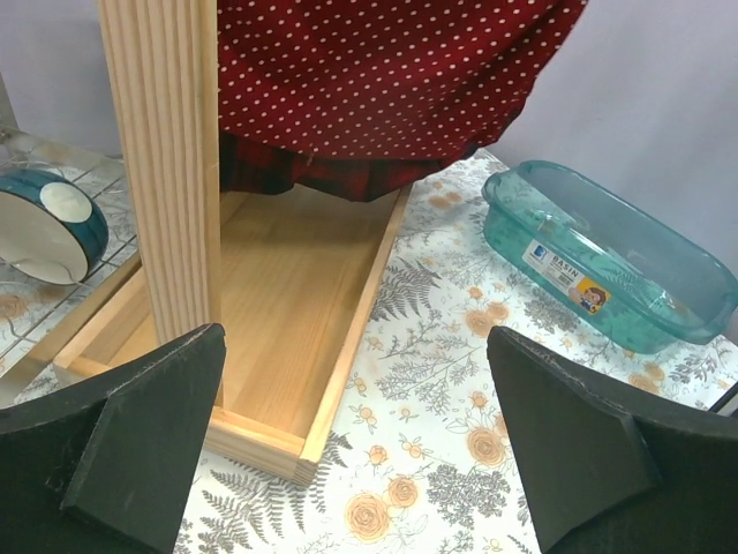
| estimated depth of the spot at (600, 57) | 76.8 centimetres |
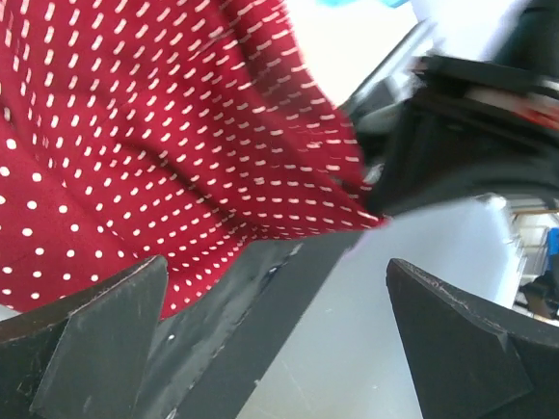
| estimated depth of the spot at (185, 274) | 25.7 centimetres |
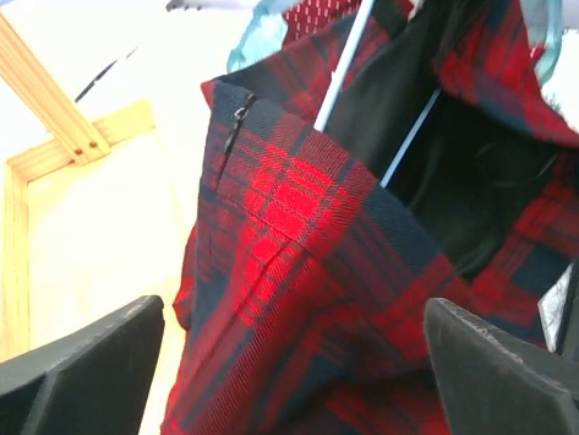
| estimated depth of the spot at (484, 156) | 33.1 centimetres |
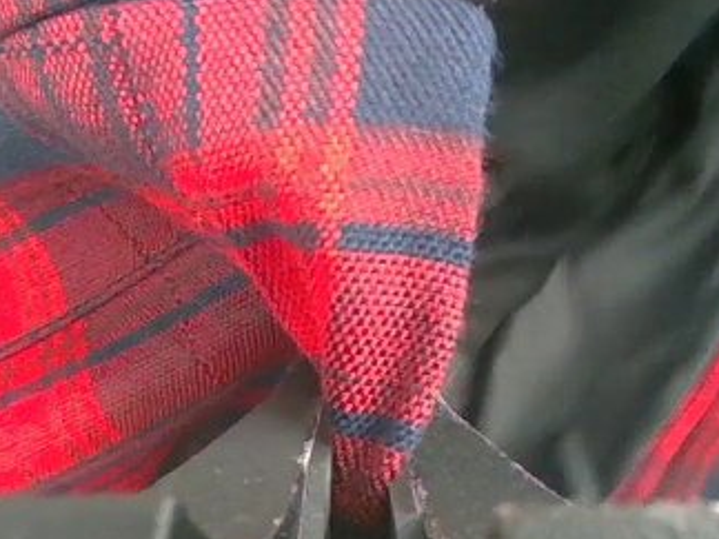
| estimated depth of the spot at (87, 207) | 17.1 centimetres |
